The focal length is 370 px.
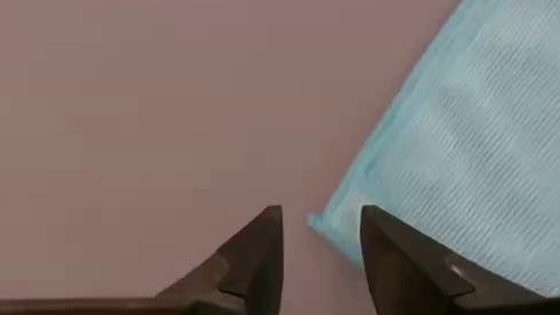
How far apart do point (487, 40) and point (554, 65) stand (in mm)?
28

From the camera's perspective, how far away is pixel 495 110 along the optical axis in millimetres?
151

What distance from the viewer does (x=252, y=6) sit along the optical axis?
0.547 ft

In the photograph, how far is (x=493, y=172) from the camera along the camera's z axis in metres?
0.15

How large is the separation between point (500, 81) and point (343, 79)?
0.07 meters

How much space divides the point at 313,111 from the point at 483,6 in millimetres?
85

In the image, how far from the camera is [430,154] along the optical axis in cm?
15.4

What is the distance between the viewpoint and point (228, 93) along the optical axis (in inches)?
6.54

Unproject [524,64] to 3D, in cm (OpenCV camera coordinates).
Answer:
(10.1, -3.9, 15.0)

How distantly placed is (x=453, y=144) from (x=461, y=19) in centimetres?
5.4

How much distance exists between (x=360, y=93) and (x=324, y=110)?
0.02 meters

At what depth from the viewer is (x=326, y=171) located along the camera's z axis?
6.29 inches

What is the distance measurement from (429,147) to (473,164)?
19 millimetres

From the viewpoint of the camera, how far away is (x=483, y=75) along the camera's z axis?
0.502 feet

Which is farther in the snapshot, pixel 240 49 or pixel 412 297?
pixel 240 49

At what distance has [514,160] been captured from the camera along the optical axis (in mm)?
148

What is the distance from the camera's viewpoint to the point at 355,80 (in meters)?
0.16

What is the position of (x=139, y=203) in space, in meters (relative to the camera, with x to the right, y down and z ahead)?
(-0.063, 0.021, 0.167)

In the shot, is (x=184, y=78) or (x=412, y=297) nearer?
(x=412, y=297)

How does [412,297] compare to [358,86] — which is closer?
[412,297]

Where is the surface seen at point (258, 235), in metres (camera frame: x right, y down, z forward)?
(-0.005, 0.018, 0.084)
